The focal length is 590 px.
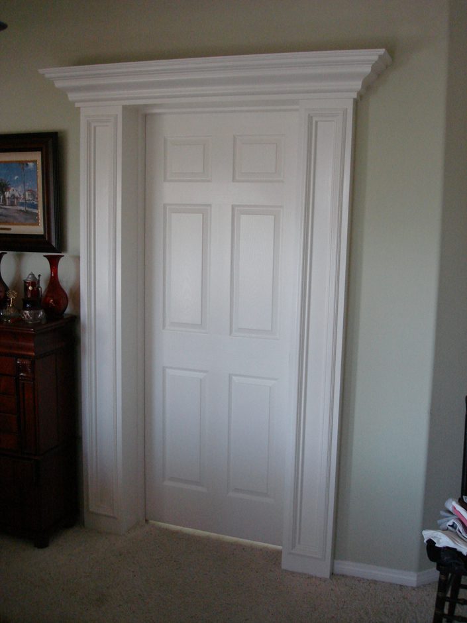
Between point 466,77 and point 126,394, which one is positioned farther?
point 126,394

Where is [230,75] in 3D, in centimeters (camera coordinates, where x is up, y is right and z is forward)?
(95, -1, 236)

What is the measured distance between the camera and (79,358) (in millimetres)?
2904

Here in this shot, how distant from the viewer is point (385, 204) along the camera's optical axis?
7.79 ft

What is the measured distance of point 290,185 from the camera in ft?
8.48

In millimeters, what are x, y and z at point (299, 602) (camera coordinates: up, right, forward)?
(-1190, 271, 2398)

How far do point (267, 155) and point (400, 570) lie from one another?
1903 millimetres

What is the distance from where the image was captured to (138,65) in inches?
96.3

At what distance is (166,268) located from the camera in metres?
2.82

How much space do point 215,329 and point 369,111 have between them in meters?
1.16

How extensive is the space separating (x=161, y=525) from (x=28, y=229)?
1.62 m

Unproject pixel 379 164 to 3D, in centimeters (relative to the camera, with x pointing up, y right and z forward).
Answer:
(59, 59, 236)

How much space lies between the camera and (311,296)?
244 centimetres

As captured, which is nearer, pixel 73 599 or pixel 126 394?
pixel 73 599

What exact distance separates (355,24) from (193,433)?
6.36 feet

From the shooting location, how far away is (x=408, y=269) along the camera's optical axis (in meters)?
2.38

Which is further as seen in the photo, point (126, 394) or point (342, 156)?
point (126, 394)

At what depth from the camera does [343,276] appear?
239cm

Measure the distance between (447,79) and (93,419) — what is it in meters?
2.14

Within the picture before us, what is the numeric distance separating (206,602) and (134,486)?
2.43 ft

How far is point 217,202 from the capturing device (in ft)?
8.84
